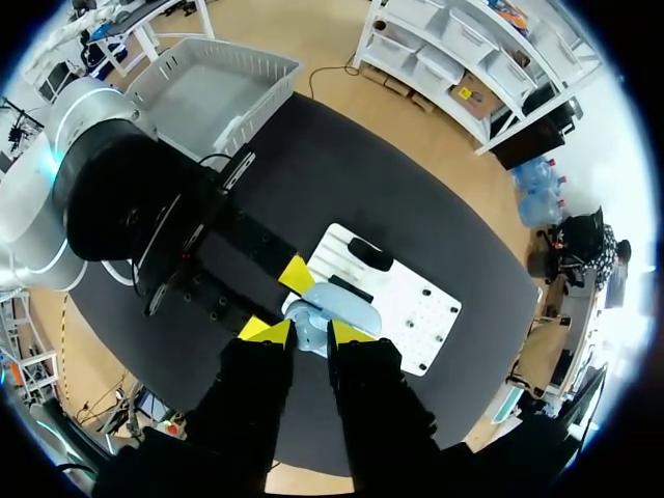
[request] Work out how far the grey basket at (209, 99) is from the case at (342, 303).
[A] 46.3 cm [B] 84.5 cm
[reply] [A]
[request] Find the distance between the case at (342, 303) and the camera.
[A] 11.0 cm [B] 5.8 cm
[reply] [A]
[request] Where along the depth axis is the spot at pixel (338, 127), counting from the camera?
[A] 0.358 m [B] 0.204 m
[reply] [A]
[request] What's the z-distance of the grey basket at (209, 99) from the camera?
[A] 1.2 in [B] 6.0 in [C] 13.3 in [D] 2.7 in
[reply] [C]
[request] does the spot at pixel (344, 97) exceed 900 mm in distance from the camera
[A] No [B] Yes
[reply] [B]
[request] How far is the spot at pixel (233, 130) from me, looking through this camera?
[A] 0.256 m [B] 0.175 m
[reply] [A]
